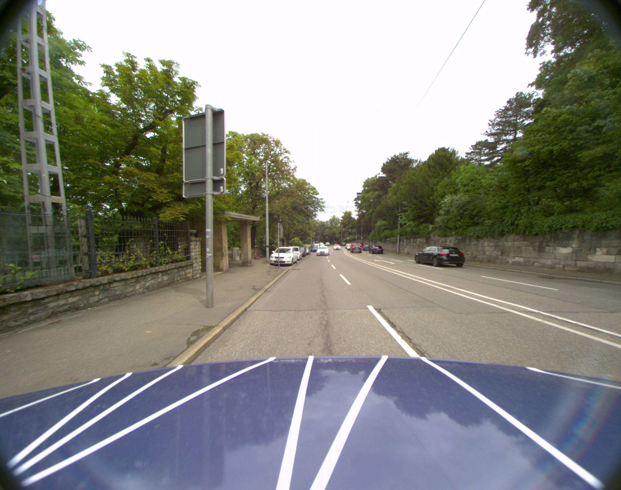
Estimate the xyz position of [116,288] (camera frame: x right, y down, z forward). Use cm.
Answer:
(-482, 100, 538)

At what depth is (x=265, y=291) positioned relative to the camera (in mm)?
7821

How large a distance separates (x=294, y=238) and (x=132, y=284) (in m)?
46.0

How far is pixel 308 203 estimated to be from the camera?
92.3ft

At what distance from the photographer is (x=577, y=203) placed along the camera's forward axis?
1131 cm

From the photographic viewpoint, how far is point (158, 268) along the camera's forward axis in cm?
710

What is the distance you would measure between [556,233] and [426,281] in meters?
6.92

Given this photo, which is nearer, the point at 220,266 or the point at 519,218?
the point at 220,266

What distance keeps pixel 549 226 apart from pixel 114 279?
18.1m

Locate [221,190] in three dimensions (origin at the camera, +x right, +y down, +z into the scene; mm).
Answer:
(-2121, -1338, 5135)

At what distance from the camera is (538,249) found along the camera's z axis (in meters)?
11.9

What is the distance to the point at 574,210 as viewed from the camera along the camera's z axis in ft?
35.6

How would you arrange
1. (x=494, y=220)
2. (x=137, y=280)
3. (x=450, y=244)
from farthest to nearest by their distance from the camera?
(x=450, y=244) > (x=494, y=220) > (x=137, y=280)

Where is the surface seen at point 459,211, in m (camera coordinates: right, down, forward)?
(11.92, -2.91, 17.55)

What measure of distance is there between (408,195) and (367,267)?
15.6 metres

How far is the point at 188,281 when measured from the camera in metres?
8.52

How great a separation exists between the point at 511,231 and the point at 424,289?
30.2ft

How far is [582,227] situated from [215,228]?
55.7 ft

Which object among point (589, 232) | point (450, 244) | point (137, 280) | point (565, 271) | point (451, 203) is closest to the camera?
point (137, 280)

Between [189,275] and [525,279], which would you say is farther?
[525,279]

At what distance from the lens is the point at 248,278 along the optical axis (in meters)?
10.5

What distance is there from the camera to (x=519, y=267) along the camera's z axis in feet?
42.7

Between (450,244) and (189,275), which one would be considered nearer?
(189,275)
